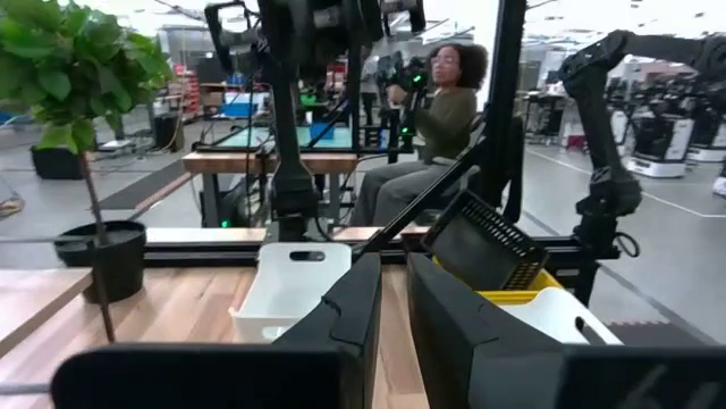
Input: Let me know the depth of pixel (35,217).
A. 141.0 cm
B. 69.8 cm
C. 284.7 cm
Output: C. 284.7 cm
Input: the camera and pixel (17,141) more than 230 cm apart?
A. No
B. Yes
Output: B. Yes
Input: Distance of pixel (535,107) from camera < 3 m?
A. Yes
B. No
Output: B. No
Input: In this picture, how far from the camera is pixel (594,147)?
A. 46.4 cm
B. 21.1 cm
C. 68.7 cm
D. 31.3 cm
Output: C. 68.7 cm
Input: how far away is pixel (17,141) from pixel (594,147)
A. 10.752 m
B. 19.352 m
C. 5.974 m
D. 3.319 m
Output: C. 5.974 m
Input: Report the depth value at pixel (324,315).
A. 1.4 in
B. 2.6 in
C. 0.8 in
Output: B. 2.6 in
